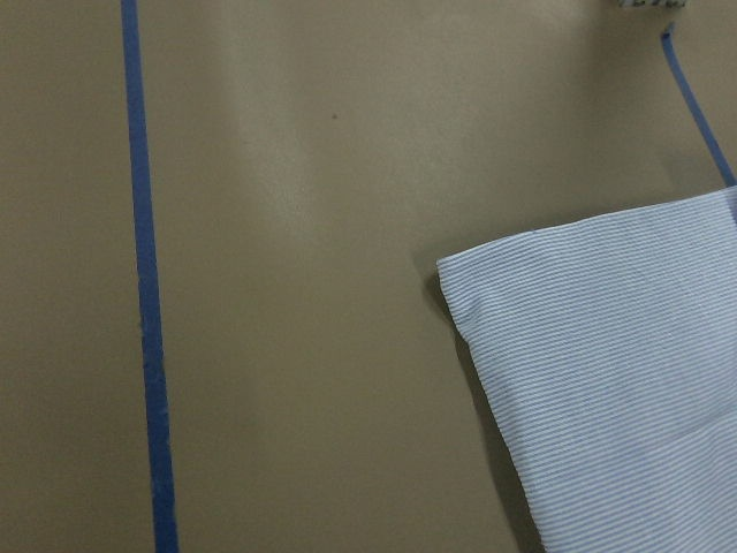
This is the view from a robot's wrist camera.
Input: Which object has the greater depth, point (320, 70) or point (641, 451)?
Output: Probably point (320, 70).
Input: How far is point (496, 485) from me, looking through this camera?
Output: About 28 centimeters from the camera.
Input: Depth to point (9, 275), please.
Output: Maybe 27 centimeters.
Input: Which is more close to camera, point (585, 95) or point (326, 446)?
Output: It's point (326, 446).
